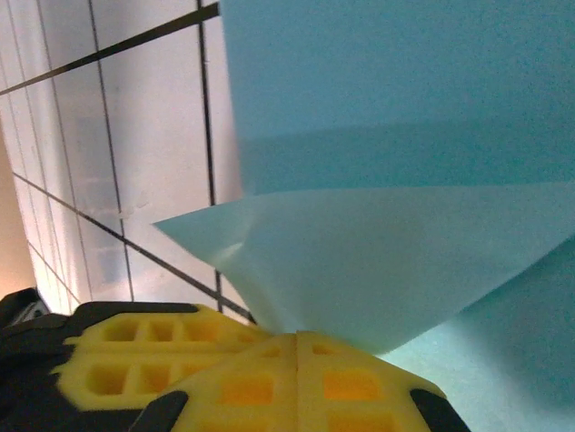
What is the distance between the camera and the surface at (x=491, y=356)?
=> About 6.9 centimeters
What is the distance between the camera and the surface at (x=544, y=339)?
=> About 6.2 centimeters
What is the distance between the camera and the surface at (x=390, y=30)?
=> About 7.1 centimeters
What is the distance between the camera and the surface at (x=233, y=231)?
=> About 10.8 centimeters
What is the distance between the camera and the surface at (x=159, y=328)?
=> About 11.4 centimeters
What is the distance between the camera and the surface at (x=249, y=43)?
=> About 10.1 centimeters
How far do you reckon the surface at (x=233, y=231) is from the surface at (x=390, y=30)?
=> About 6.6 centimeters
